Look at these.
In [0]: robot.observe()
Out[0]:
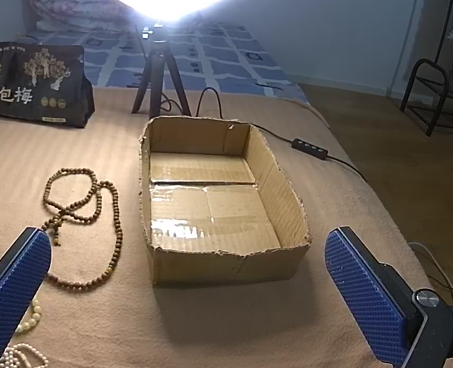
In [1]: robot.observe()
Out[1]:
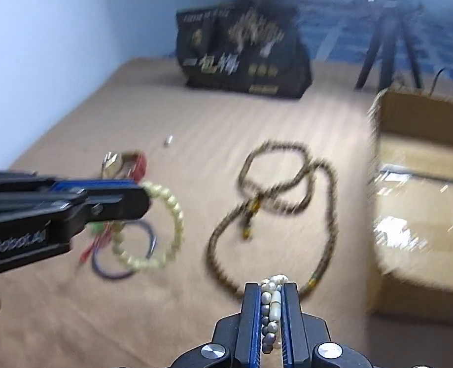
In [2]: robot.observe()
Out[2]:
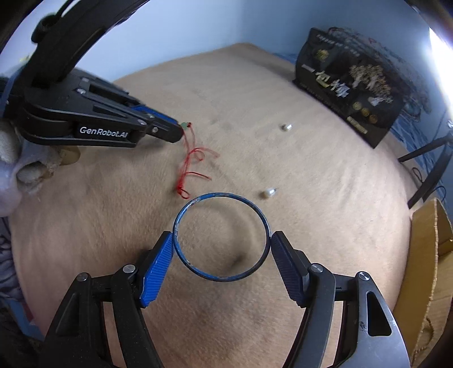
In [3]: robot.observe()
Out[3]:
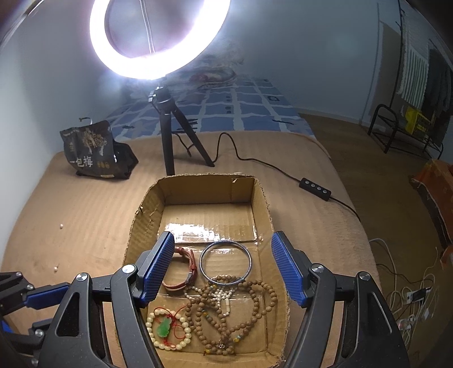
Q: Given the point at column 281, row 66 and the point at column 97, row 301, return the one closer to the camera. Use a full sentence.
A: From the camera's viewpoint, the closer of the point at column 281, row 66 and the point at column 97, row 301 is the point at column 97, row 301.
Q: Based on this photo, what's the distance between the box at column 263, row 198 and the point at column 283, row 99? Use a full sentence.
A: The 3D distance between the box at column 263, row 198 and the point at column 283, row 99 comes to 77.3 centimeters.
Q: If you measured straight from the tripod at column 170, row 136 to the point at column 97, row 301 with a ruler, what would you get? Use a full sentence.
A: The estimated distance from the point at column 97, row 301 to the tripod at column 170, row 136 is 27.9 centimeters.
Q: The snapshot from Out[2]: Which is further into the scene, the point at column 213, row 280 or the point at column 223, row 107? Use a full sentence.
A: Given the point at column 213, row 280 and the point at column 223, row 107, the farther one from the lens is the point at column 223, row 107.
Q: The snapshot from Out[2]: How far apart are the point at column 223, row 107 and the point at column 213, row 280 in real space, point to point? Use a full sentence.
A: The distance from the point at column 223, row 107 to the point at column 213, row 280 is 21.1 centimeters.
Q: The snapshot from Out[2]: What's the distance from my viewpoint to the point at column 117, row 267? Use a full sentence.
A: Along the camera's viewing axis, the point at column 117, row 267 is 11.4 centimeters out.
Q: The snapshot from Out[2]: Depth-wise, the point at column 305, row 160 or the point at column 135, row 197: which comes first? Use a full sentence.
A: Checking the point at column 305, row 160 against the point at column 135, row 197, the one with less depth is the point at column 135, row 197.
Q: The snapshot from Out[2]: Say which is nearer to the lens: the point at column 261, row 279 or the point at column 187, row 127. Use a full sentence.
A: Looking at the point at column 261, row 279 and the point at column 187, row 127, what sits nearer the lens is the point at column 261, row 279.
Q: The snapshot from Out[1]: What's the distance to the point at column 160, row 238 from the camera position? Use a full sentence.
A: Along the camera's viewing axis, the point at column 160, row 238 is 28.3 centimeters out.
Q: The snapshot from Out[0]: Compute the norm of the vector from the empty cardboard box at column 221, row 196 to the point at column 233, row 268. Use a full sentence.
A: As the crow flies, the empty cardboard box at column 221, row 196 to the point at column 233, row 268 is 15.2 centimeters.
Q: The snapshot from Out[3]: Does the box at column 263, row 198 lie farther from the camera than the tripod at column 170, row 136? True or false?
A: false
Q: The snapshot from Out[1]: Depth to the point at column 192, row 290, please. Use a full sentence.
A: In camera coordinates, the point at column 192, row 290 has a depth of 23.4 centimeters.
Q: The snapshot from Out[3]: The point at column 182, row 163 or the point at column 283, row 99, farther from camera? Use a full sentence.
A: Measured from the camera, the farther of the point at column 182, row 163 and the point at column 283, row 99 is the point at column 283, row 99.
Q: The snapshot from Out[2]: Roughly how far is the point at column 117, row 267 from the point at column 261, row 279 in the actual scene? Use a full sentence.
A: A string stretched from the point at column 117, row 267 to the point at column 261, row 279 would measure 11.7 centimeters.
